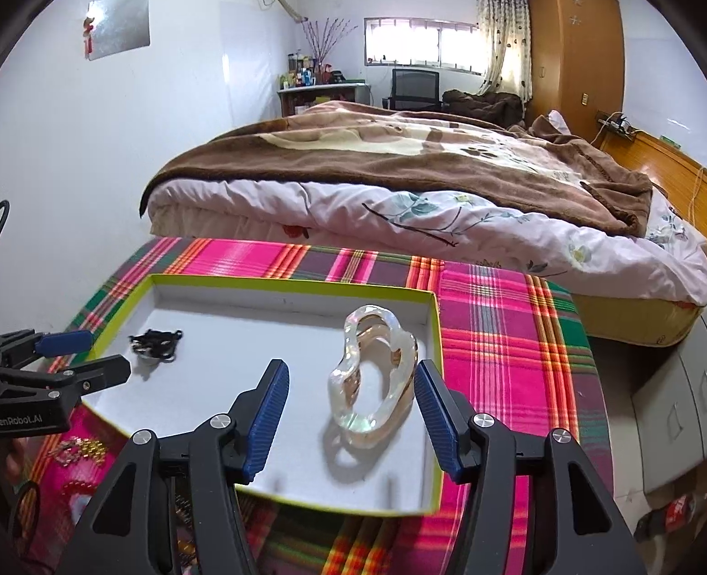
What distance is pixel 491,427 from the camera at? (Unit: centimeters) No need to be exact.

That's 7 centimeters.

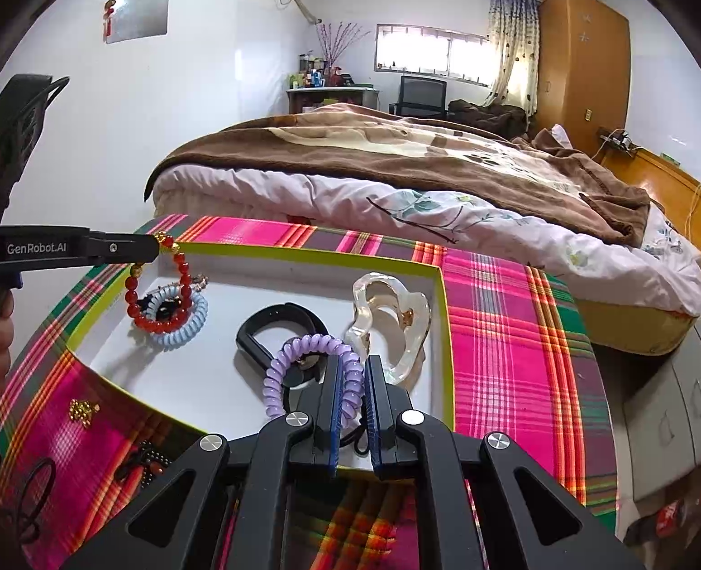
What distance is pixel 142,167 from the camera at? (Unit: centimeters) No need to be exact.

That's 106 centimeters.

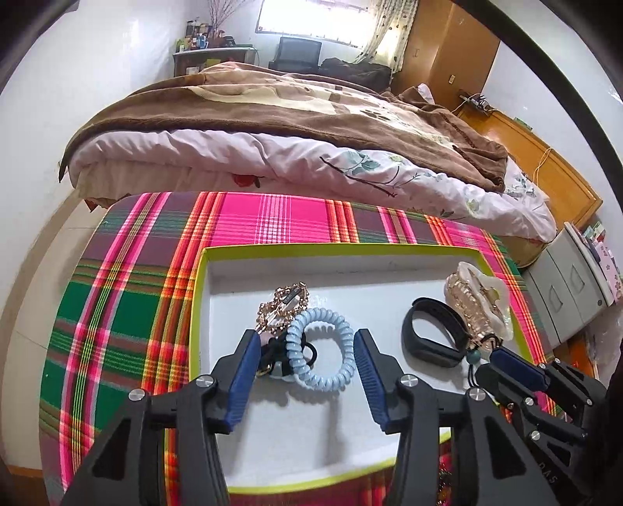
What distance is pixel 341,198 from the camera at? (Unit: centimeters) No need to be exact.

That's 51 centimeters.

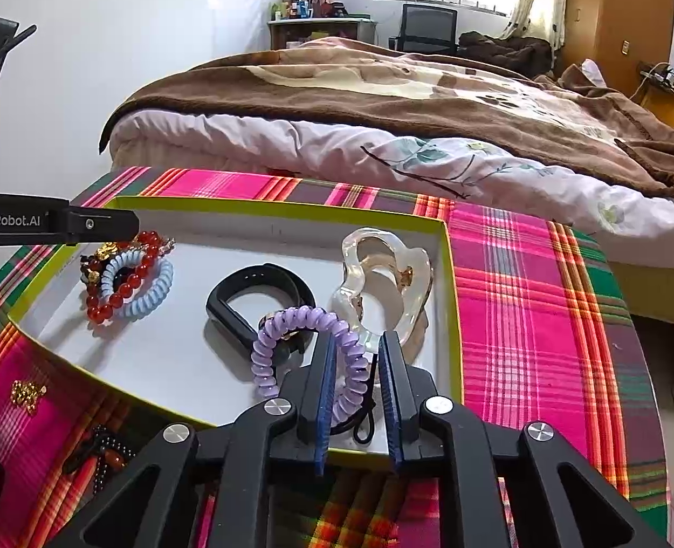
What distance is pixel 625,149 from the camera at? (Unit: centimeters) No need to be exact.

That's 67 centimeters.

